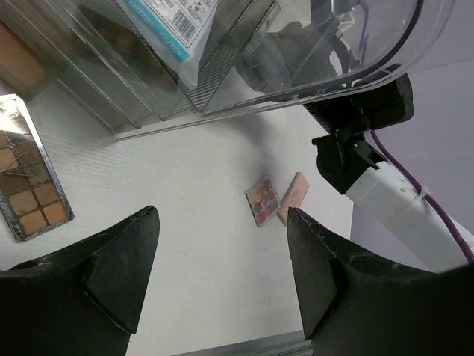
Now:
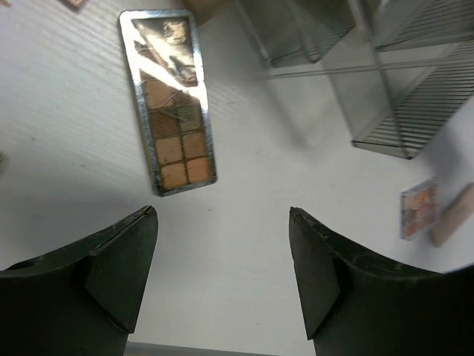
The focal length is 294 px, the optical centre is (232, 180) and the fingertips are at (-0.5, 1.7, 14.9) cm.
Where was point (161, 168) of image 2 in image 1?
[18, 218]
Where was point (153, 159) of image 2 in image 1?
[8, 212]
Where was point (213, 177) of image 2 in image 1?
[70, 215]
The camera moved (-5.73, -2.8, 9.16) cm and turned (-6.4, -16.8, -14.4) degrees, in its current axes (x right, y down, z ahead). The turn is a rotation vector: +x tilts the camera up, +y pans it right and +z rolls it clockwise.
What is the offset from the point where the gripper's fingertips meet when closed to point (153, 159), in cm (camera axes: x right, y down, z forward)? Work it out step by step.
In image 1: (8, 212)
Lens distortion: small, but the shift is too small to rely on once the turn is undone
Depth ≈ 22.1 cm
Right of the camera = (x - centre x) * depth / focal length = (153 - 232) * 22.1 / 294 = -5.9 cm
Down from the camera = (y - centre y) * depth / focal length = (159 - 180) * 22.1 / 294 = -1.6 cm
From the fingertips = (right, down, depth) - fingertips = (-5.9, -1.6, 22.1) - (-0.5, 1.7, 14.9) = (-5.4, -3.3, 7.2) cm
Would the fingertips close on that exact spot? no
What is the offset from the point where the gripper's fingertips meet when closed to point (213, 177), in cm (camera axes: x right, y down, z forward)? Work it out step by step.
In image 1: (70, 215)
Lens distortion: small
With the camera's turn undone = (70, 215) rotated by (6.4, 16.8, 14.4) degrees = (169, 153)
Shift in x = 169 - 213 = -44 px
Pixels from centre = 169 - 232 = -63 px
Depth = (focal length * move right - pixels from centre * move ahead) / shift = (294 * (-5.73) - (-63) * 9.16) / (-44) = (-1684.62 - (-577.08)) / (-44) = -1107.54 / (-44) = 25.2 cm
Right of the camera = (x - centre x) * depth / focal length = (213 - 232) * 25.2 / 294 = -1.6 cm
Down from the camera = (y - centre y) * depth / focal length = (177 - 180) * 25.2 / 294 = -0.3 cm
From the fingertips = (right, down, depth) - fingertips = (-1.6, -0.3, 25.2) - (-0.5, 1.7, 14.9) = (-1.1, -2.0, 10.3) cm
Would the fingertips close on that exact spot? no
